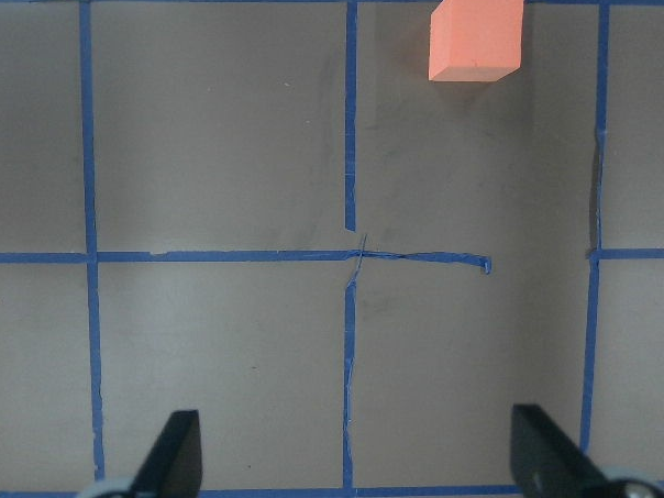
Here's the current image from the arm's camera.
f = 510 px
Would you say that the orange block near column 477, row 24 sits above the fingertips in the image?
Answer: yes
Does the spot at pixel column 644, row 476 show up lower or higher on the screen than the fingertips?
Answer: lower
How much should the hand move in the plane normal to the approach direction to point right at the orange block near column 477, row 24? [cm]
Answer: 11.8 centimeters right, then 20.2 centimeters up
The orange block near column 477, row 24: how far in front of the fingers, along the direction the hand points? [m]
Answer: 0.278 meters
